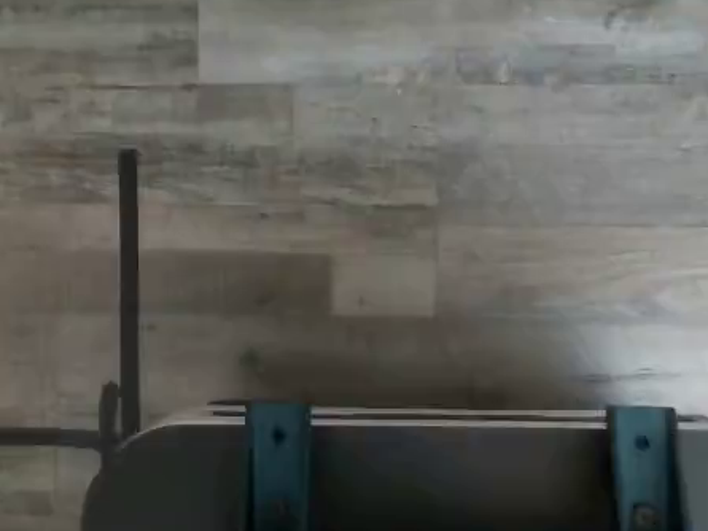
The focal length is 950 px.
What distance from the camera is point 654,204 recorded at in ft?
3.161

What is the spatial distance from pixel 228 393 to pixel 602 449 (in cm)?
45.0

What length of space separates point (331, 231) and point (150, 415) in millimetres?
264

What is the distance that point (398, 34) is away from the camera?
0.978 m

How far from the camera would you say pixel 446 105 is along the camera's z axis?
0.974 metres

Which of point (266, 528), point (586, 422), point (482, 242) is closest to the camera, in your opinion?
point (266, 528)

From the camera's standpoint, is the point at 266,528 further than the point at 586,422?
No

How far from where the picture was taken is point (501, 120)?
97.1cm

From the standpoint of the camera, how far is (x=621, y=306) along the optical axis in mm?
963

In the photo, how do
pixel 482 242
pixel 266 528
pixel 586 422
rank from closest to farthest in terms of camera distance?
pixel 266 528, pixel 586 422, pixel 482 242

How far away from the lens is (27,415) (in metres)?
0.986

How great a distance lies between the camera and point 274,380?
977mm

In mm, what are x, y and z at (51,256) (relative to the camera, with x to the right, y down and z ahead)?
(-310, -9, 987)

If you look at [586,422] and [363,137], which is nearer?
[586,422]

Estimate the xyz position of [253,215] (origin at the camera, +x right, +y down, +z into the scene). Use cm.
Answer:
(-10.3, -5.1, 98.0)

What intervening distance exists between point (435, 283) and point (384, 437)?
34.8cm

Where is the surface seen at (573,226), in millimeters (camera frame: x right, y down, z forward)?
(221, -39, 966)

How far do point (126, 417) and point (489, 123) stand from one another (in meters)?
0.476

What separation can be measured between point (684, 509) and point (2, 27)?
796 mm

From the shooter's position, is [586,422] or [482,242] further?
[482,242]

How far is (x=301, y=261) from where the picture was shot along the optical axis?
3.205ft

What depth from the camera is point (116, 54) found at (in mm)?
987

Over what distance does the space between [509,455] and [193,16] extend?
0.582 meters
